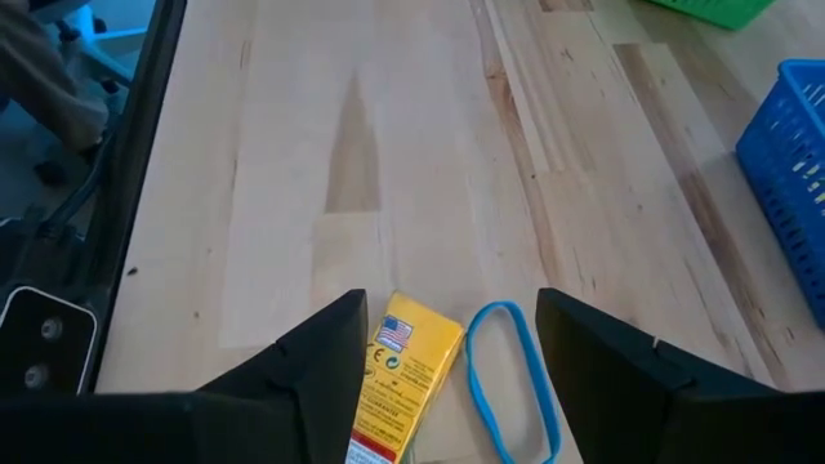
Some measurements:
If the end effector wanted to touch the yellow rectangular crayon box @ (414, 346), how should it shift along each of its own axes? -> left 0.014 m, down 0.058 m, forward 0.060 m
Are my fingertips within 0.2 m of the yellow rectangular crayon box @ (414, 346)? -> yep
